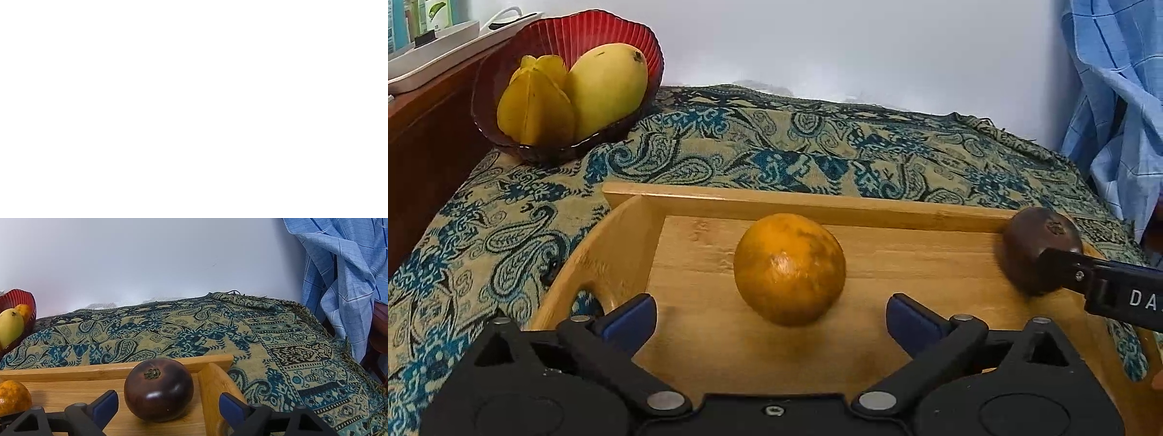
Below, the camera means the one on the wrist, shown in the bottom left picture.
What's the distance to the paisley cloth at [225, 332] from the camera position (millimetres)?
Close to 327 mm.
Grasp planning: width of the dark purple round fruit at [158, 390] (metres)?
Best guess: 0.066 m.
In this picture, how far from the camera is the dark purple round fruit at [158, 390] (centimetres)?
16.6 cm.
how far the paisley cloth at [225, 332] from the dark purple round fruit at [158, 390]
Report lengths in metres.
~0.199 m
